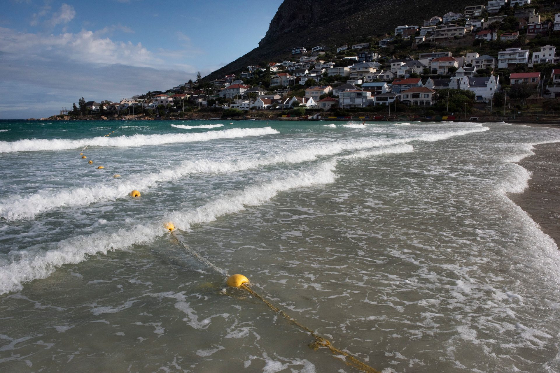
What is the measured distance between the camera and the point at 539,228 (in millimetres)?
6613

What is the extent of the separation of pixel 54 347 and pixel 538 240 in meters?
6.98

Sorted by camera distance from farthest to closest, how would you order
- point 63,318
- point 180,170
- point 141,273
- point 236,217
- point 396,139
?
1. point 396,139
2. point 180,170
3. point 236,217
4. point 141,273
5. point 63,318

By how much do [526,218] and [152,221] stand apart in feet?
24.6

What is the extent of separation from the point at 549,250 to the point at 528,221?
1643mm

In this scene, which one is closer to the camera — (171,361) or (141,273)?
(171,361)

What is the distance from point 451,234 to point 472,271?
1.55 metres

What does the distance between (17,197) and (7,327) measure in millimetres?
5660

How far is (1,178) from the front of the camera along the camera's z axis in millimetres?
11070

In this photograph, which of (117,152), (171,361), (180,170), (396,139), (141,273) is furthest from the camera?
(396,139)

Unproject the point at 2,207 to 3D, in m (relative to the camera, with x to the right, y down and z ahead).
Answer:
(-5.88, 0.44, 7.36)

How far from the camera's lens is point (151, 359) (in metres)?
3.13

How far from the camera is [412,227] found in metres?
6.61

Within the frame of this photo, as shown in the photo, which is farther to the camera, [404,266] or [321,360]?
[404,266]

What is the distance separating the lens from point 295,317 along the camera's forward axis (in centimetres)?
374

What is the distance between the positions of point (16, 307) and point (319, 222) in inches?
192

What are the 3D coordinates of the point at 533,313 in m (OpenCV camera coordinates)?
(2.77, 1.39, 3.79)

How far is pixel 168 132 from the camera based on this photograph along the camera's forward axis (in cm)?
3962

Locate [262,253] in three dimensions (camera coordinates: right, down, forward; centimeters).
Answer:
(-28, 106, 547)

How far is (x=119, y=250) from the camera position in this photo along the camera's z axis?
5570 millimetres

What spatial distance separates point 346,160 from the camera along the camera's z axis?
51.1 ft

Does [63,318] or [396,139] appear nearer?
[63,318]

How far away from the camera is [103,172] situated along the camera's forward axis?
1193cm
